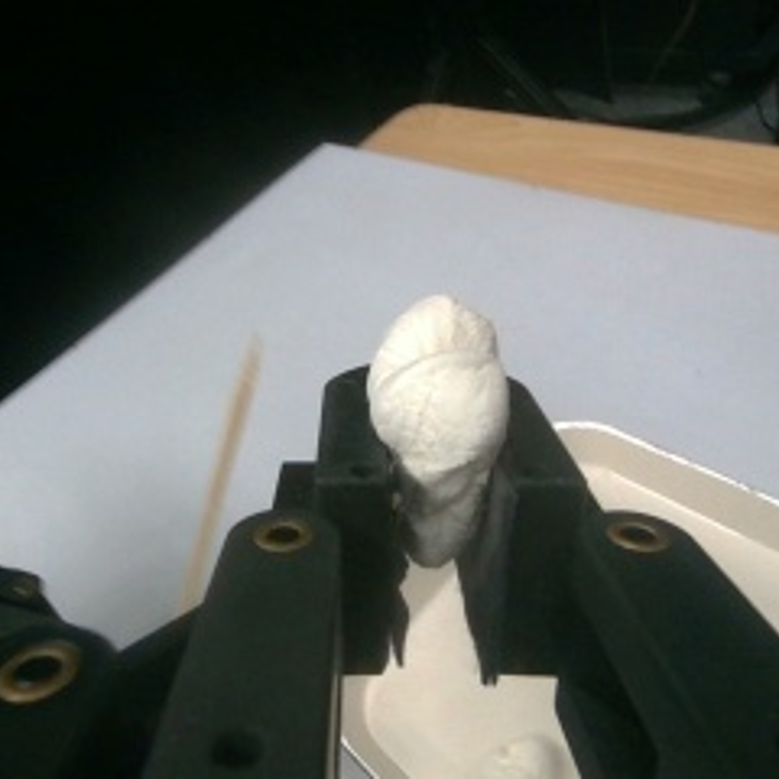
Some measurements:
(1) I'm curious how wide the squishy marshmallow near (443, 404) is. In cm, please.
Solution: Probably around 1.6cm.
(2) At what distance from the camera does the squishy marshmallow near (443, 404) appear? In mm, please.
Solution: 81mm from the camera.
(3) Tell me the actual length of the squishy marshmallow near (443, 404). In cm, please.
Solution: 3.5cm.
